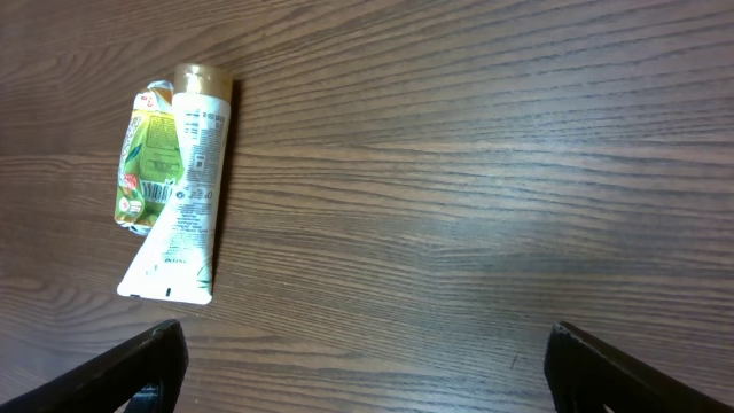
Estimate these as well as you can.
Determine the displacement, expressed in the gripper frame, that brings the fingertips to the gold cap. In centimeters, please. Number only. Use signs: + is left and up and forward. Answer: (13.5, 3.8, 25.0)
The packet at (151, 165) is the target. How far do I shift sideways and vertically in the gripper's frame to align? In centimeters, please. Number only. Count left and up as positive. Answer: (19.4, -3.6)
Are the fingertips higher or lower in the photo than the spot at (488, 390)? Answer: higher
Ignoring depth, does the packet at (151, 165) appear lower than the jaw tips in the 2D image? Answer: no
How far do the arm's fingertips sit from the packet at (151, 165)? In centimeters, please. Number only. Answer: 31.7
